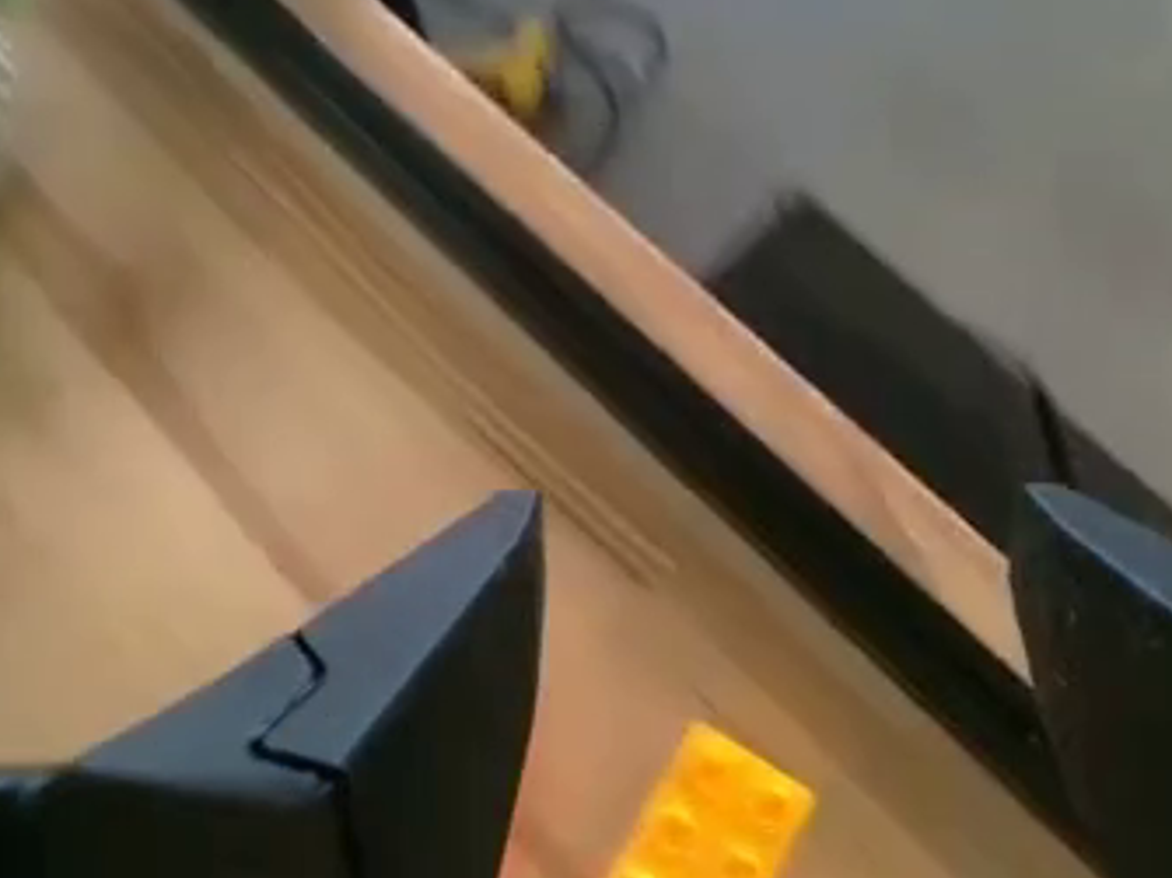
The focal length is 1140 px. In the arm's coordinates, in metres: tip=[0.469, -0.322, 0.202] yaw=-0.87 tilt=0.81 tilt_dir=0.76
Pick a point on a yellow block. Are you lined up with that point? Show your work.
Yellow block: at (725, 809)
Going straight down, the gripper lands at: (774, 749)
Error right in the image ~ -0.012 m
Error up in the image ~ -0.016 m
Image right, in the arm's axes = (cos(yaw), sin(yaw)) = (cos(-0.87), sin(-0.87)) = (0.645, -0.764)
Image up, in the arm's axes = (-sin(yaw), cos(yaw)) = (0.764, 0.645)
Move = error right * image right + error up * image up = -0.012 * (0.645, -0.764) + (-0.016) * (0.764, 0.645) = (-0.020, -0.001) m
Goal = tip + move = (0.469, -0.322) + (-0.020, -0.001) = (0.449, -0.323) m
Length of the move = sqrt((-0.020)**2 + (-0.001)**2) = 0.02002 m
Lined up (within 0.02 m)? 0.02002 >= 0.02, so no
